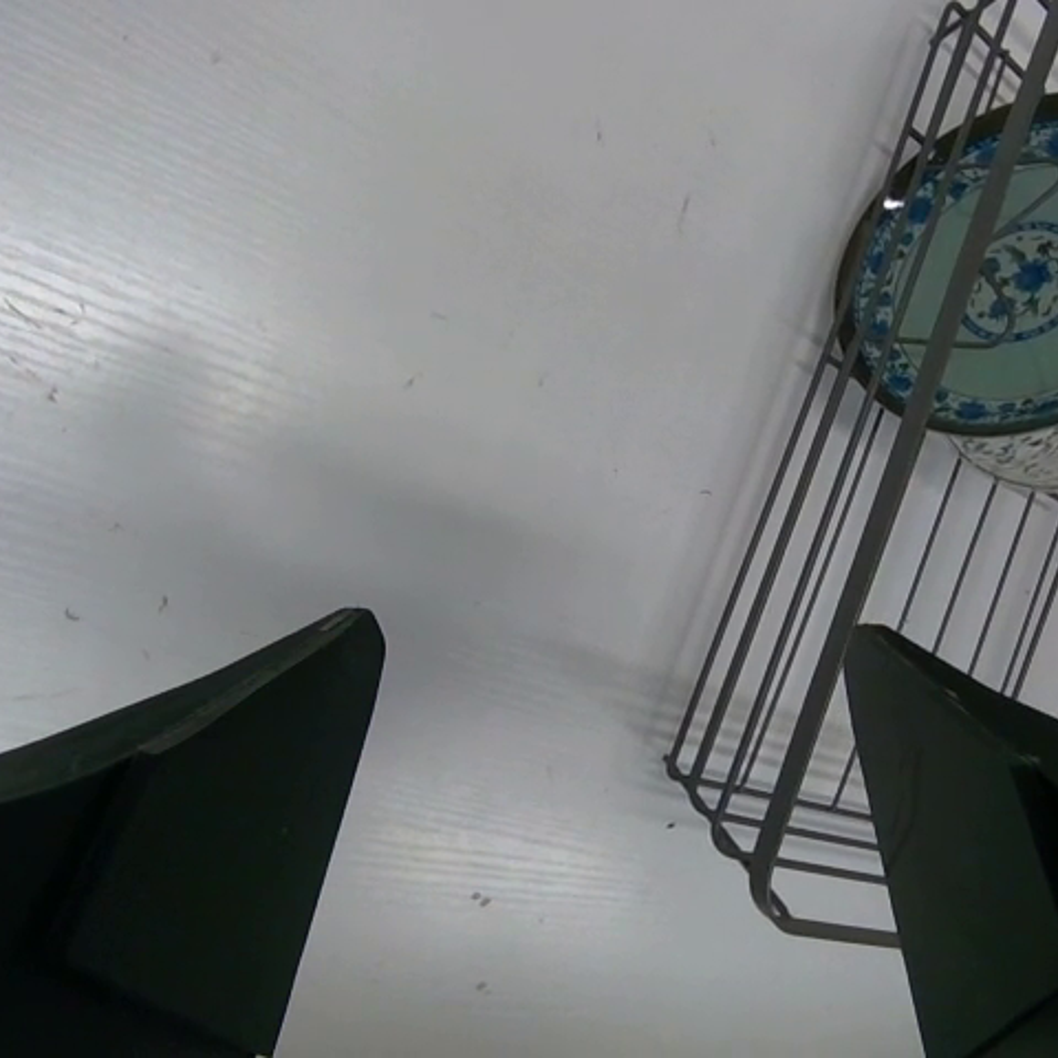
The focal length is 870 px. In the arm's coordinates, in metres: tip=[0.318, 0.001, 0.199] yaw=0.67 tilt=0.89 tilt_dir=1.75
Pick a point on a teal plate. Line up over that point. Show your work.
Teal plate: at (1037, 258)
Spot straight below the gripper: (365, 522)
Error right in the picture ≈ 0.251 m
Error up in the picture ≈ 0.105 m
Picture right, in the arm's axes = (cos(yaw), sin(yaw)) = (cos(0.67), sin(0.67)) = (0.784, 0.621)
Picture up, in the arm's axes = (-sin(yaw), cos(yaw)) = (-0.621, 0.784)
Move = error right · picture right + error up · picture up = 0.251 · (0.784, 0.621) + 0.105 · (-0.621, 0.784) = (0.132, 0.238) m
Target = tip + move = (0.318, 0.001) + (0.132, 0.238) = (0.450, 0.239) m
Distance to move = √(0.132² + 0.238²) = 0.272 m
Lined up before moving (within 0.02 m)? 0.272 ≥ 0.02, so no
